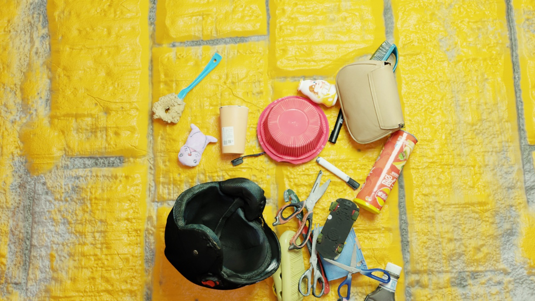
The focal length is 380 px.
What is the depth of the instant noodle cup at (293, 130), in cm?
99.7
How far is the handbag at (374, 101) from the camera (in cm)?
95.9
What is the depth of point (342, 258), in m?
0.937
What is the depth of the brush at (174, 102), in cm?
105.7
